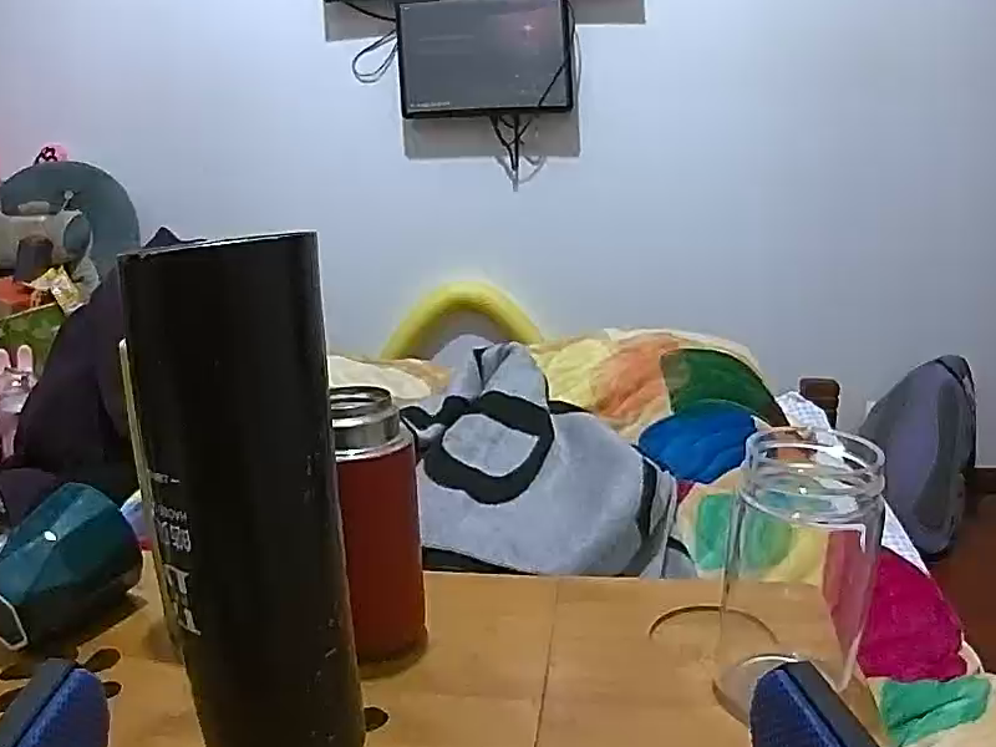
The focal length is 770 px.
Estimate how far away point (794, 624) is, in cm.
28.6
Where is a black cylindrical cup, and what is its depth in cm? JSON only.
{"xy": [228, 356], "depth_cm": 21.1}
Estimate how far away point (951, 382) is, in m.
1.49
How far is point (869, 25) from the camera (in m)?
1.43
